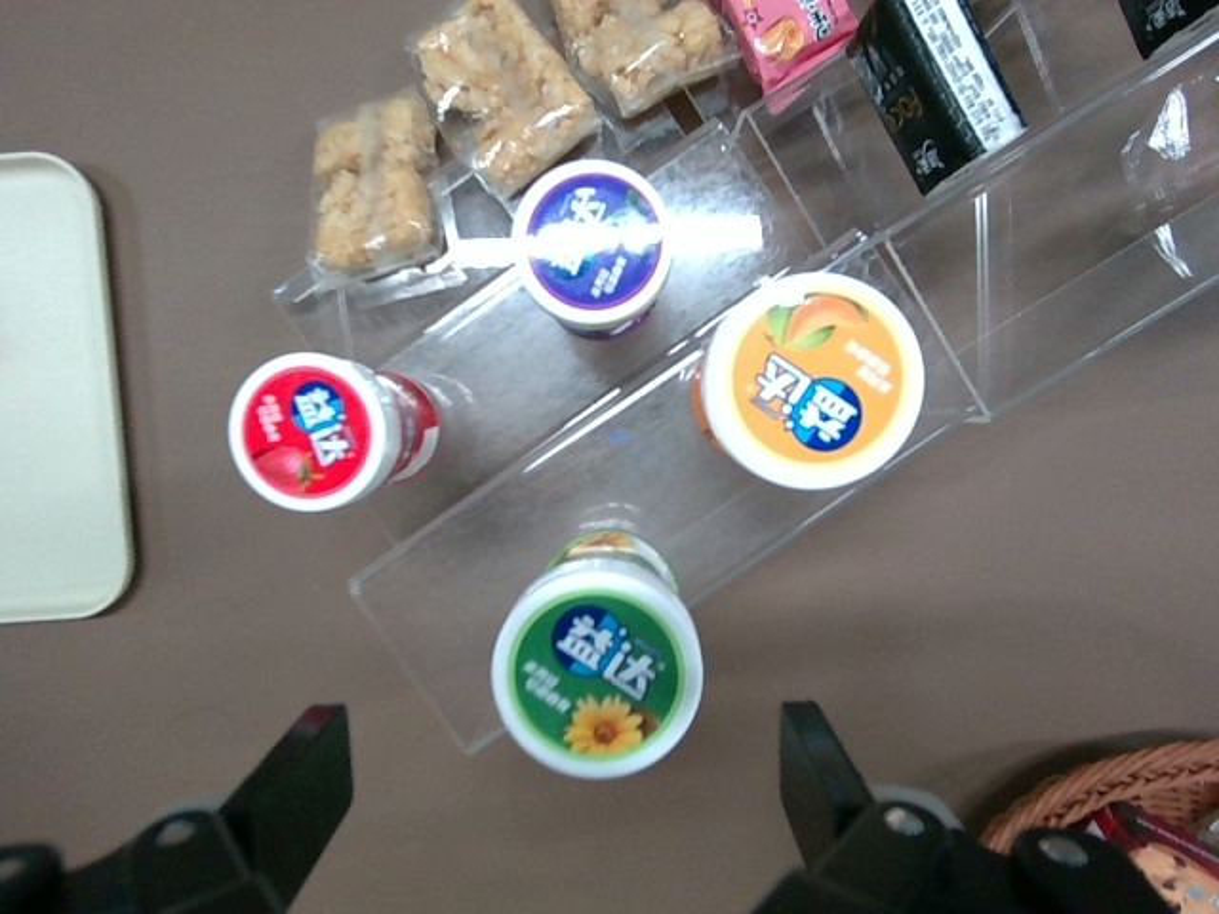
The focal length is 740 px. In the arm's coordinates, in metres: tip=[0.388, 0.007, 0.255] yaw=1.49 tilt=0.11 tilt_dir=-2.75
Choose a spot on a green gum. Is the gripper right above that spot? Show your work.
Green gum: at (595, 667)
Where the gripper would land: (587, 662)
Gap right in the picture ≈ 0.002 m
Gap up in the picture ≈ -0.001 m
Picture right, in the arm's axes = (cos(yaw), sin(yaw)) = (cos(1.49), sin(1.49)) = (0.081, 0.997)
Picture up, in the arm's axes = (-sin(yaw), cos(yaw)) = (-0.997, 0.081)
Move = gap right * picture right + gap up * picture up = 0.002 * (0.081, 0.997) + (-0.001) * (-0.997, 0.081) = (0.001, 0.002) m
Goal = tip + move = (0.388, 0.007) + (0.001, 0.002) = (0.389, 0.009) m
Length of the move = sqrt(0.001^2 + 0.002^2) = 0.002 m
Lined up (within 0.02 m)? 0.002 < 0.02, so yes
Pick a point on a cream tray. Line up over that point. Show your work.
Cream tray: at (56, 391)
Where the gripper would land: (587, 662)
Gap right in the picture ≈ -0.332 m
Gap up in the picture ≈ 0.091 m
Picture right, in the arm's axes = (cos(yaw), sin(yaw)) = (cos(1.49), sin(1.49)) = (0.081, 0.997)
Picture up, in the arm's axes = (-sin(yaw), cos(yaw)) = (-0.997, 0.081)
Move = gap right * picture right + gap up * picture up = -0.332 * (0.081, 0.997) + 0.091 * (-0.997, 0.081) = (-0.118, -0.324) m
Goal = tip + move = (0.388, 0.007) + (-0.118, -0.324) = (0.270, -0.317) m
Length of the move = sqrt((-0.118)^2 + (-0.324)^2) = 0.345 m
Lined up before the move (within 0.02 m)? 0.345 >= 0.02, so no
